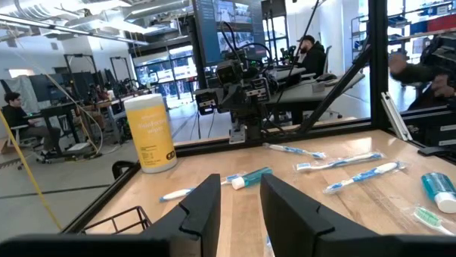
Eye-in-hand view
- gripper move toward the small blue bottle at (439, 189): 12.7 in right; 5.5 in down; 8.7 in forward
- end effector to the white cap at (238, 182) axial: 14.3 in
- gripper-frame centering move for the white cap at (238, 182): 1.4 in right; 8.2 in down
